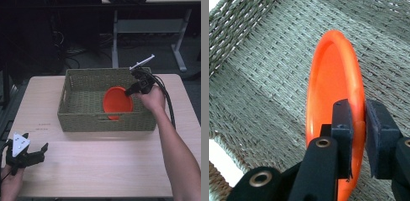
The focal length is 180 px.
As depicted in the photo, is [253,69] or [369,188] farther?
[253,69]

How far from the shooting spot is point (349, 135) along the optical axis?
0.07 metres

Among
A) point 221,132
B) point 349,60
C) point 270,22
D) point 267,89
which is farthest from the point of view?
point 270,22

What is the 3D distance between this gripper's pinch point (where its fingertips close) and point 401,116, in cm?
12.2

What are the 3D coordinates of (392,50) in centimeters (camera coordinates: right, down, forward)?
(10.9, -6.6, 22.5)

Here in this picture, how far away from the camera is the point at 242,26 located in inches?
12.09

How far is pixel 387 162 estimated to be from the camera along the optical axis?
0.07 meters

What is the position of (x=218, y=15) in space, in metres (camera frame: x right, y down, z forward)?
(-0.124, -0.118, 0.275)

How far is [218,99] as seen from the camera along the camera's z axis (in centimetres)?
30.9

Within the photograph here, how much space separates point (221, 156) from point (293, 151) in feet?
0.38

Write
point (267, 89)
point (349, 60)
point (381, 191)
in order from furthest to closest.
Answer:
point (267, 89) → point (381, 191) → point (349, 60)

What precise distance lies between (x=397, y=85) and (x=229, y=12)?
0.839ft

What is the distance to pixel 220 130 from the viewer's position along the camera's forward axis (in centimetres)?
21.9

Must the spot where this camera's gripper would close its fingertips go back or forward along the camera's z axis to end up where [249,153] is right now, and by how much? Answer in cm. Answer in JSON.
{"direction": "forward", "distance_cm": 10.0}

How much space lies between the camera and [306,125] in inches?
8.96

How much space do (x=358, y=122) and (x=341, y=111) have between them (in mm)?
11

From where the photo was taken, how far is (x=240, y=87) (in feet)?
0.99

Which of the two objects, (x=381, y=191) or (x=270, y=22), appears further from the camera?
(x=270, y=22)

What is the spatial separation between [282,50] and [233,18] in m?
0.08

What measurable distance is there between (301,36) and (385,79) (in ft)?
0.48

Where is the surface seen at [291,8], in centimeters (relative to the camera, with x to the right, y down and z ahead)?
(-2.9, -15.2, 30.9)

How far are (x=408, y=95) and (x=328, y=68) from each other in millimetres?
102

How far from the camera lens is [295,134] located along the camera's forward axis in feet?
0.80

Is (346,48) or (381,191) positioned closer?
(346,48)

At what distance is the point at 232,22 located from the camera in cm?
29.3

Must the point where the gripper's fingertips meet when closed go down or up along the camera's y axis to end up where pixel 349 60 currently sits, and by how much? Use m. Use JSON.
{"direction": "up", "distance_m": 0.031}

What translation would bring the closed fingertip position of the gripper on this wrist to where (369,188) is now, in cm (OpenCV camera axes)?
(3.9, 9.1, 8.2)
